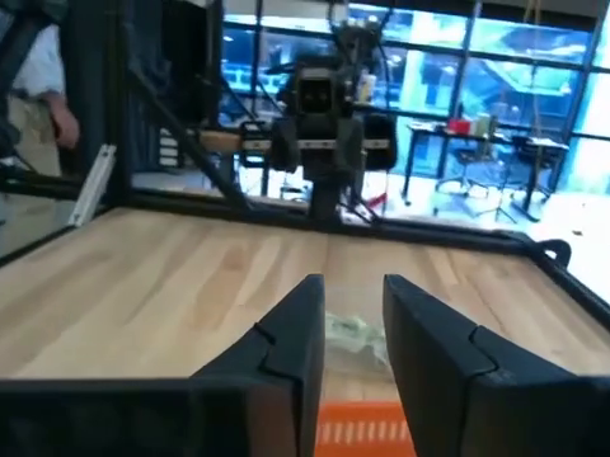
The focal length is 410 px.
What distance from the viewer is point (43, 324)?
0.398 metres

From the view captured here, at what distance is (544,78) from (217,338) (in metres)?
4.375

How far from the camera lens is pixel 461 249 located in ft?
2.328

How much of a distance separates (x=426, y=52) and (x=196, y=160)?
12.130 feet

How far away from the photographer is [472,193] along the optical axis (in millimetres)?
3943

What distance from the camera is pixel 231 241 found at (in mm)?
639

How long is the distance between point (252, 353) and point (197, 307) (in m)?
0.406

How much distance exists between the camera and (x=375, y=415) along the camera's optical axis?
0.254 m

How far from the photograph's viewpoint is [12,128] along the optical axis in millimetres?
688

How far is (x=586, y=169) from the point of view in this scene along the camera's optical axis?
3866 mm

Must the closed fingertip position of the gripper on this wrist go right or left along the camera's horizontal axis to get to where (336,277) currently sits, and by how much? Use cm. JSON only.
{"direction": "right", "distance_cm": 2.7}

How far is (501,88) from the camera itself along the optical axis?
3.832 meters

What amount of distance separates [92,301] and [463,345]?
17.82 inches

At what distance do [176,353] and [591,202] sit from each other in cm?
464.4

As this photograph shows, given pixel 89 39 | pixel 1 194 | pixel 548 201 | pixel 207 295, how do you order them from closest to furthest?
pixel 207 295, pixel 89 39, pixel 1 194, pixel 548 201

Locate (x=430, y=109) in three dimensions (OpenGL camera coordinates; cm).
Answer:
(121.0, 114.7, -394.0)

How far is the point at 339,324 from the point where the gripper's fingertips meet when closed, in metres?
0.308

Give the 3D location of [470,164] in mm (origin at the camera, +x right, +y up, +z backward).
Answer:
(1588, 614, -3891)

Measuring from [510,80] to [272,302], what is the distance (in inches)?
163.54

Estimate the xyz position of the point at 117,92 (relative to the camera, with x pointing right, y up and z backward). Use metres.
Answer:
(-0.305, 0.223, -0.685)

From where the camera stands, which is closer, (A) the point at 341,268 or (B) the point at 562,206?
(A) the point at 341,268

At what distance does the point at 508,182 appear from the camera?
3.892 m

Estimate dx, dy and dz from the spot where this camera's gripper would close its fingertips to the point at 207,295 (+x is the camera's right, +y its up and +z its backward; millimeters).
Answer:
(-126, -58, -371)

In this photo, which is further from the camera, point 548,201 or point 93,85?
point 548,201

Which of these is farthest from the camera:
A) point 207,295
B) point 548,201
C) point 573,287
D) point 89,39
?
point 548,201

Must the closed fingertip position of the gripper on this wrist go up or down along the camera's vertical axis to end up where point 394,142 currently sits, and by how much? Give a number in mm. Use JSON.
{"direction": "up", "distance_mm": 120}

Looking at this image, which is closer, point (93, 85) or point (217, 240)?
point (217, 240)
